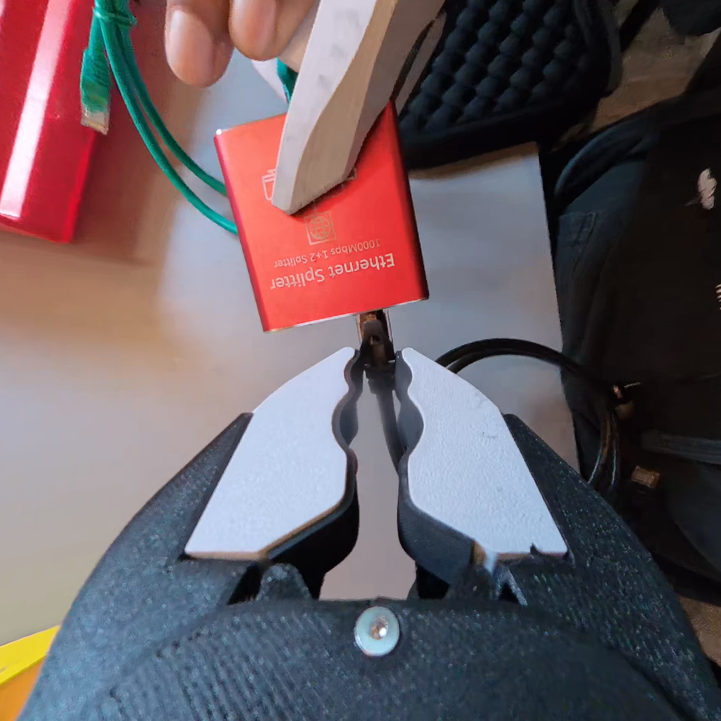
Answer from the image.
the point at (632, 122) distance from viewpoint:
223mm.
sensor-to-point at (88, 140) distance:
244mm.
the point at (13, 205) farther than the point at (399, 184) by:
91mm.
